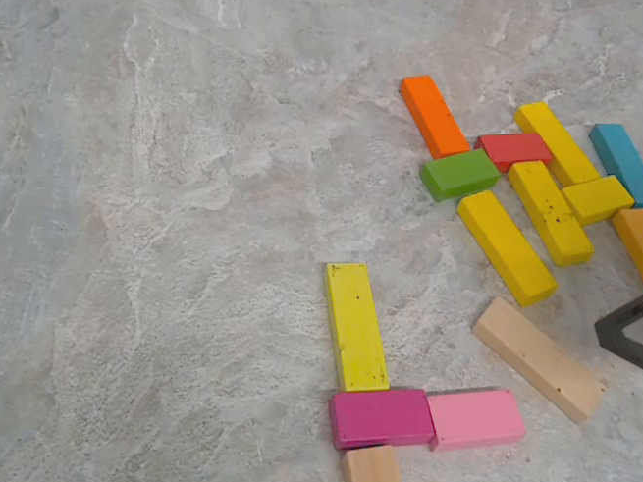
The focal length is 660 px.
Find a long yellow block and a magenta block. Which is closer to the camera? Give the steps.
Long yellow block: at (518, 263), depth ≈ 47.3 cm
Magenta block: at (374, 418), depth ≈ 38.9 cm
Comparison: 38.9 < 47.3
Closer to the camera: magenta block
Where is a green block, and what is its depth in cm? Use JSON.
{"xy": [465, 173], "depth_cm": 51.5}
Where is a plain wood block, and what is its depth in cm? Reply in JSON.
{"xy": [518, 341], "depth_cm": 43.8}
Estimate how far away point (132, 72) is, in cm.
52.8
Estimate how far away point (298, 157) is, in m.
0.507
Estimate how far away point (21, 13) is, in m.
0.545
